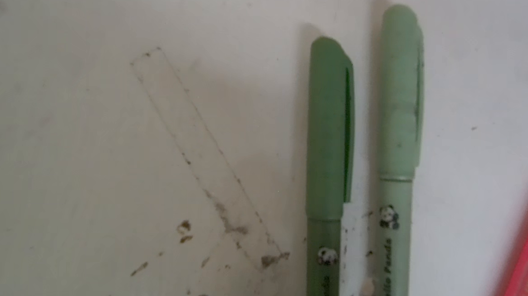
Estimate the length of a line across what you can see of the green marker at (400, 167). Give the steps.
True span ≈ 1.2 cm
Endpoints: (378, 167), (415, 168)
Span in the image = √((415 − 378)² + (168 − 167)²) = 37 px
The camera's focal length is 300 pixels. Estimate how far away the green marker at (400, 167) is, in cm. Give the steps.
Depth = focal length × true span / span in the image = 300 × 1.2 / 37 = 9.7 cm
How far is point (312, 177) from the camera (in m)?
0.103
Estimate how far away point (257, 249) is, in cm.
10.9
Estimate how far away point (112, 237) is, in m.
0.104
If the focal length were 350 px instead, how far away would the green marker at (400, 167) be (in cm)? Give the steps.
Depth = focal length × true span / span in the image = 350 × 1.2 / 37 = 11.4 cm
